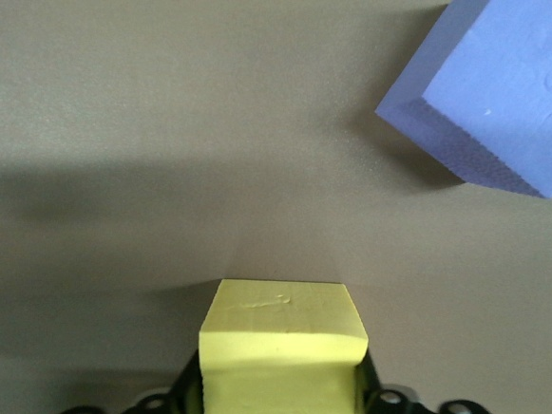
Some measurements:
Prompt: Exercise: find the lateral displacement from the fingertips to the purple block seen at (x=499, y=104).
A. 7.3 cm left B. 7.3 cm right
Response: B

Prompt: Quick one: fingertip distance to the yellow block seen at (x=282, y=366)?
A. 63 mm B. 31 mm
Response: B

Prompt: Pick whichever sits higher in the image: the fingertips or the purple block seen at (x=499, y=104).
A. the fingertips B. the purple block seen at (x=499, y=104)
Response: B

